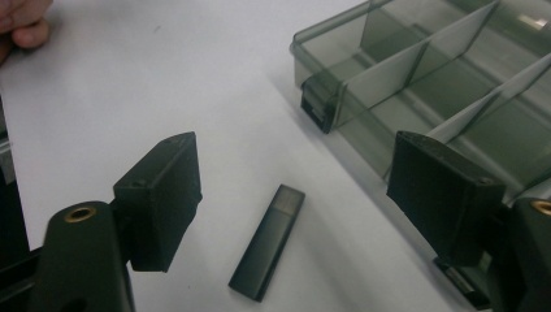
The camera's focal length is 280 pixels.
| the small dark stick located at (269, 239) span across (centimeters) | 1.7 |
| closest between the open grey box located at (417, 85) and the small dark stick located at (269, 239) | small dark stick |
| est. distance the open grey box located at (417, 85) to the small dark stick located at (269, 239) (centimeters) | 14.1 |
